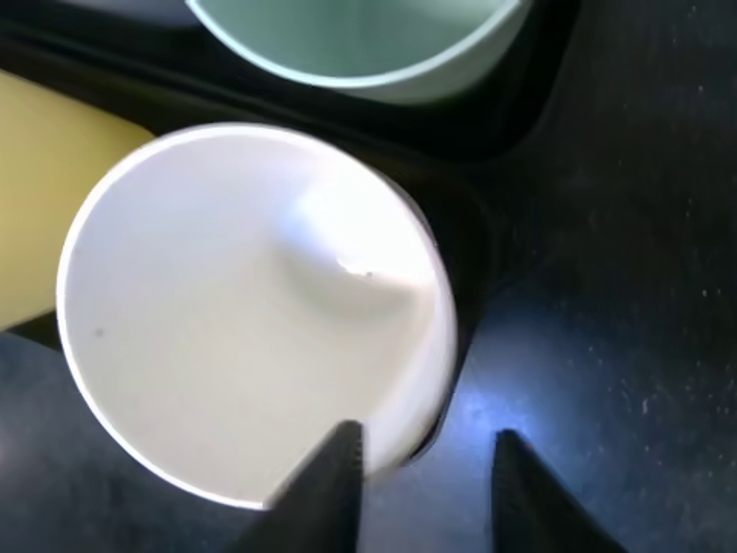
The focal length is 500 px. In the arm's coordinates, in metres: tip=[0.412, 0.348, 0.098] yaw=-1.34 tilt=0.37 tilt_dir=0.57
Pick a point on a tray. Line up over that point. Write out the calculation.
Tray: pixel (467, 129)
Spot straight below the gripper: (463, 338)
Error right in the image: about -0.001 m
Error up in the image: about 0.070 m
Image right, in the arm's axes = (cos(yaw), sin(yaw)) = (cos(-1.34), sin(-1.34)) = (0.229, -0.973)
Image up, in the arm's axes = (-sin(yaw), cos(yaw)) = (0.973, 0.229)
Move = error right * image right + error up * image up = -0.001 * (0.229, -0.973) + 0.070 * (0.973, 0.229) = (0.068, 0.017) m
Target = tip + move = (0.412, 0.348) + (0.068, 0.017) = (0.480, 0.365) m
Distance to move = sqrt(0.068^2 + 0.017^2) = 0.070 m
Lined up already (within 0.02 m)? 0.070 >= 0.02, so no
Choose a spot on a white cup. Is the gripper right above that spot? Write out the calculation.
White cup: pixel (255, 304)
Spot straight below the gripper: (463, 338)
Error right in the image: about -0.053 m
Error up in the image: about 0.018 m
Image right, in the arm's axes = (cos(yaw), sin(yaw)) = (cos(-1.34), sin(-1.34)) = (0.229, -0.973)
Image up, in the arm's axes = (-sin(yaw), cos(yaw)) = (0.973, 0.229)
Move = error right * image right + error up * image up = -0.053 * (0.229, -0.973) + 0.018 * (0.973, 0.229) = (0.005, 0.056) m
Target = tip + move = (0.412, 0.348) + (0.005, 0.056) = (0.417, 0.404) m
Distance to move = sqrt(0.005^2 + 0.056^2) = 0.056 m
Lined up (within 0.02 m)? 0.056 >= 0.02, so no
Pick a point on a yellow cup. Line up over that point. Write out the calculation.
Yellow cup: pixel (33, 145)
Spot straight below the gripper: (463, 338)
Error right in the image: about -0.098 m
Error up in the image: about 0.058 m
Image right, in the arm's axes = (cos(yaw), sin(yaw)) = (cos(-1.34), sin(-1.34)) = (0.229, -0.973)
Image up, in the arm's axes = (-sin(yaw), cos(yaw)) = (0.973, 0.229)
Move = error right * image right + error up * image up = -0.098 * (0.229, -0.973) + 0.058 * (0.973, 0.229) = (0.034, 0.109) m
Target = tip + move = (0.412, 0.348) + (0.034, 0.109) = (0.446, 0.457) m
Distance to move = sqrt(0.034^2 + 0.109^2) = 0.114 m
Lined up already (within 0.02 m)? 0.114 >= 0.02, so no
